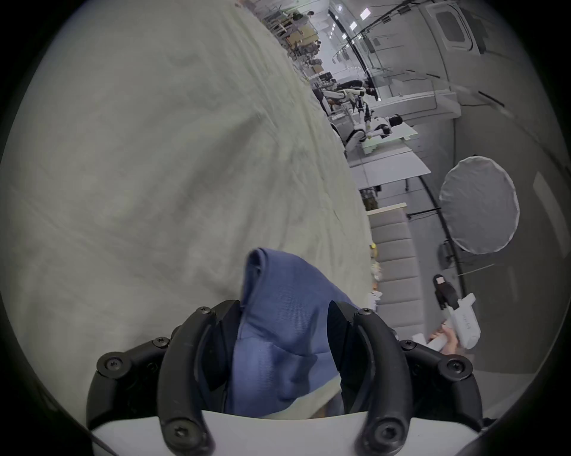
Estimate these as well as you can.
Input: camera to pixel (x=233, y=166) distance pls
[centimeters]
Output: About 13.2 cm.
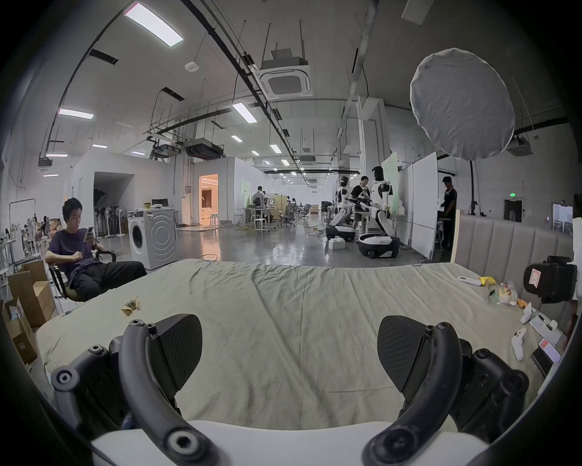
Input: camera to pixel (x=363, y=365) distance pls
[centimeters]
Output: About 30.5 cm.
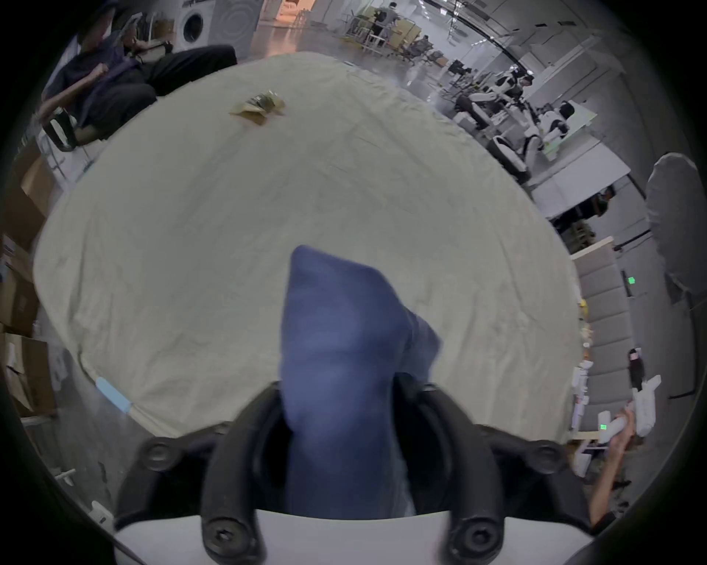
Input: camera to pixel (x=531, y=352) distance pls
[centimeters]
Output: About 36.0 cm.
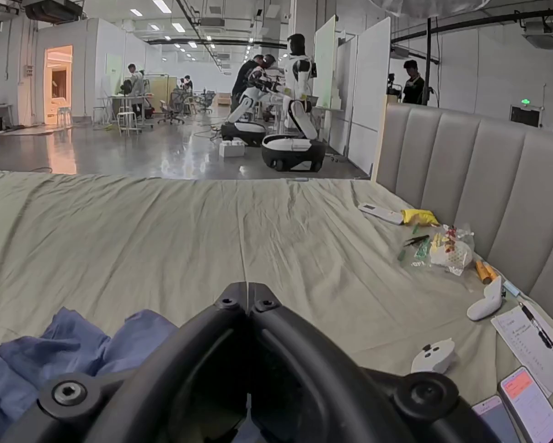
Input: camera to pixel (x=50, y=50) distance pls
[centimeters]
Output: About 404.3 cm.
